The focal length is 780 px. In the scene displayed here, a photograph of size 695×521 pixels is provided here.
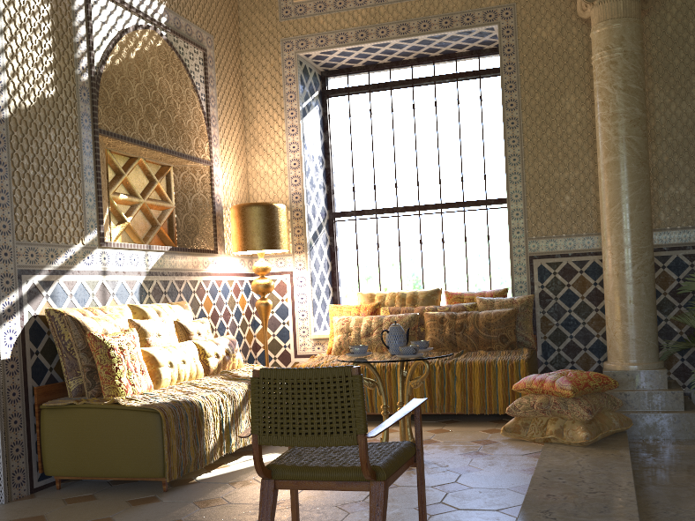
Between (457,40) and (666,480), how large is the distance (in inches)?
261

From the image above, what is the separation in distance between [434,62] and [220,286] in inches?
179

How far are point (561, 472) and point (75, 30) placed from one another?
6149mm

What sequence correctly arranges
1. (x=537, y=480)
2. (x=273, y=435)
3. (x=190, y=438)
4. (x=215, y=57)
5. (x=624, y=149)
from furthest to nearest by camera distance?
1. (x=215, y=57)
2. (x=624, y=149)
3. (x=190, y=438)
4. (x=537, y=480)
5. (x=273, y=435)

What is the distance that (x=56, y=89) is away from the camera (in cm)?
751

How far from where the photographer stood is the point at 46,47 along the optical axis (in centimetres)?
742

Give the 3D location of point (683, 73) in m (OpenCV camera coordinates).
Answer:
(4.10, -2.28, 9.51)

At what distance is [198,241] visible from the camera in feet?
33.1

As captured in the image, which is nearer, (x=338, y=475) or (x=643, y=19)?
(x=338, y=475)

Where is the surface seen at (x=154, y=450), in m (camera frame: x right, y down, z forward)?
(-1.59, 1.57, 6.43)

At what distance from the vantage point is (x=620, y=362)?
8.81 m

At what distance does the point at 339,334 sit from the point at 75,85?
4307mm

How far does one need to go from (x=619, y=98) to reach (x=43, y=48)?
6.06 meters

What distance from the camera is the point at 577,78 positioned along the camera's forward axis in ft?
32.5

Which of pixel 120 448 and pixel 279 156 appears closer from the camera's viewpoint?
pixel 120 448

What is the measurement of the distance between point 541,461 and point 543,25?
5.86 meters

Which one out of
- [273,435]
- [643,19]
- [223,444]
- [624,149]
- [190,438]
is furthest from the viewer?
[643,19]

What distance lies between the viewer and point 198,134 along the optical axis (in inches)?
395

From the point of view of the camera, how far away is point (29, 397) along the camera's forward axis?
269 inches

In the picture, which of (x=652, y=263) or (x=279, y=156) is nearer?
(x=652, y=263)

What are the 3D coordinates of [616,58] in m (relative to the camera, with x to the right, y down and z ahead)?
(3.05, -2.29, 8.89)

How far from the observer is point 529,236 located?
1005 centimetres

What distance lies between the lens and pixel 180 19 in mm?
9813
